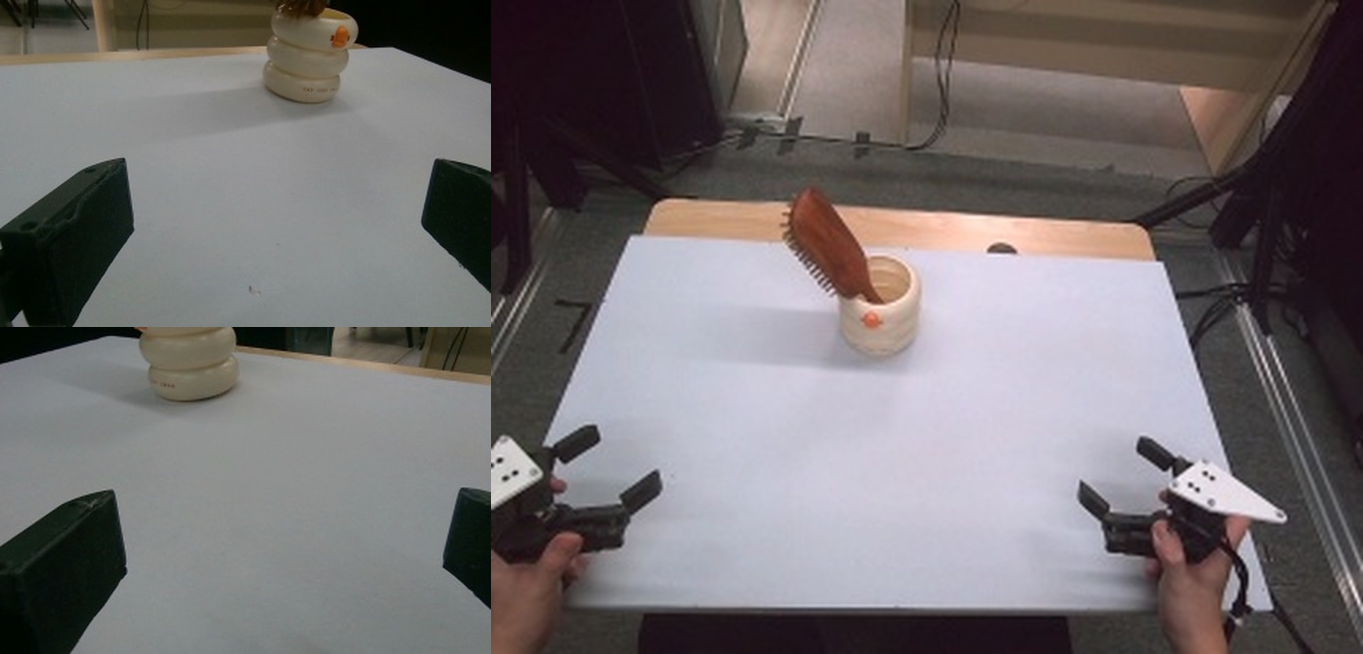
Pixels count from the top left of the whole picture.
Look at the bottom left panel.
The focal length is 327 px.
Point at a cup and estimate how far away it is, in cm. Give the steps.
Position in the image: (191, 363)
Edge pixels: (149, 364), (236, 364)
Apparent size = 236 - 149 = 87 px
True size ~ 9.2 cm
Distance = focal length * true size / apparent size = 327 * 9.2 / 87 = 34.6 cm
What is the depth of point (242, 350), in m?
0.564
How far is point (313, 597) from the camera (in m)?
0.156
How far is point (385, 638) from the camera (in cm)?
13.8
